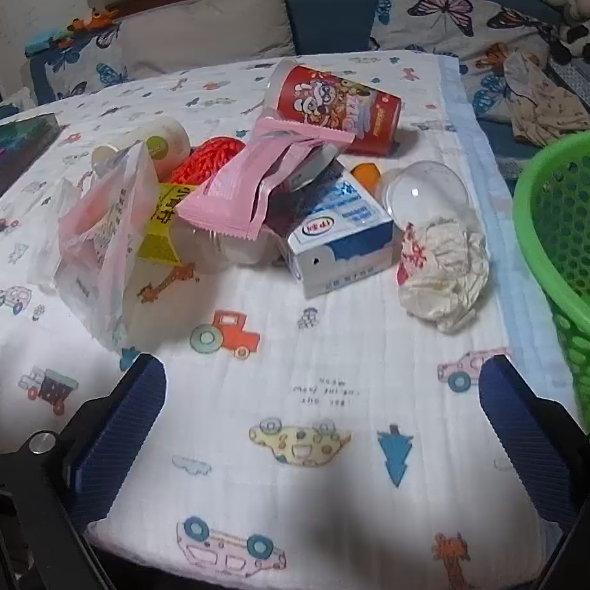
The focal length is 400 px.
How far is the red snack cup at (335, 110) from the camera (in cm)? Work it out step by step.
True size: about 11.8 cm
Opposite edges: (270, 87), (395, 132)
Size in the image = sqrt((395 - 270)^2 + (132 - 87)^2) = 133 px
Depth = focal length * true size / size in the image = 400 * 11.8 / 133 = 35.5 cm
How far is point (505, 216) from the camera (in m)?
0.29
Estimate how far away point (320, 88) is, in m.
0.34
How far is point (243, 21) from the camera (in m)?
1.11
